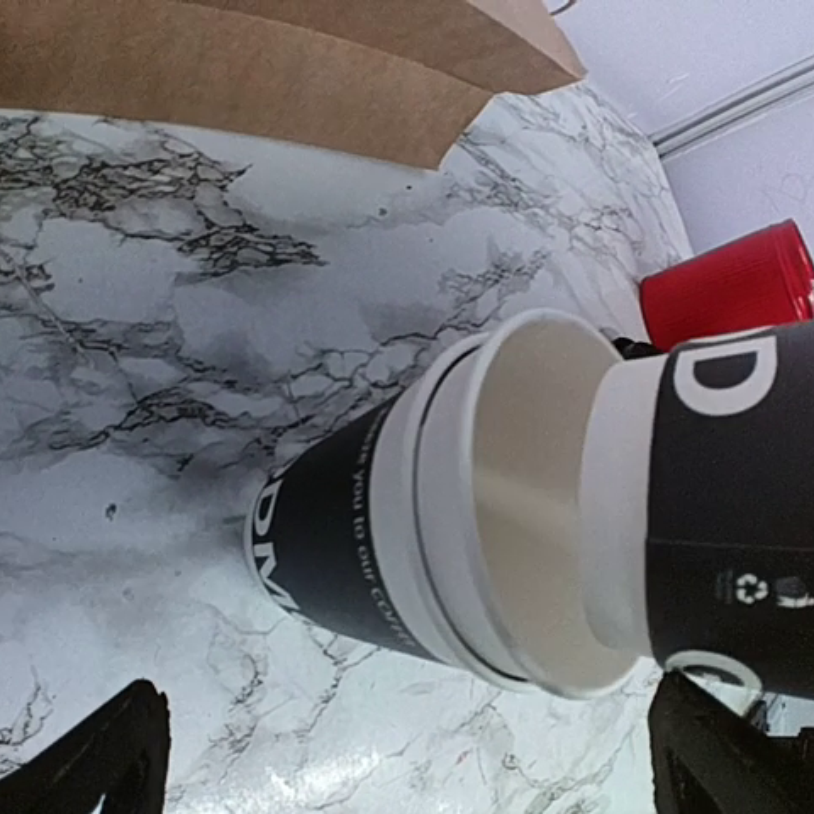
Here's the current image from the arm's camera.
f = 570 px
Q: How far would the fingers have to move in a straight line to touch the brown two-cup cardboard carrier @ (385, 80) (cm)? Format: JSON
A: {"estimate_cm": 25.9}
